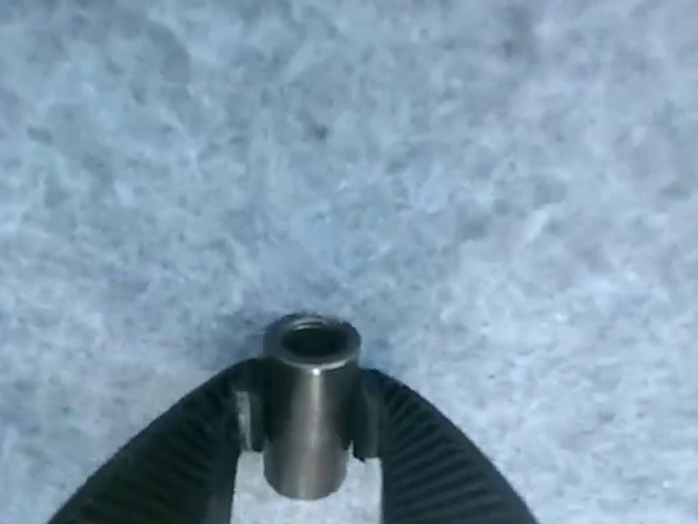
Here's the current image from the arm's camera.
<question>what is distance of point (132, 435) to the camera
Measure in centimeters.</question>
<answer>13.5</answer>
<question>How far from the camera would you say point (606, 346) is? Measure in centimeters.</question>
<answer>11.4</answer>
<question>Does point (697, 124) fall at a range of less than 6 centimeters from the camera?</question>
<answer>No</answer>
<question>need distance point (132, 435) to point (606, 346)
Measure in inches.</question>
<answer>4.2</answer>
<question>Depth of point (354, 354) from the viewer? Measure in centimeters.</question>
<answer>10.6</answer>
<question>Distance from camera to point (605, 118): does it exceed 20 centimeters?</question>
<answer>No</answer>
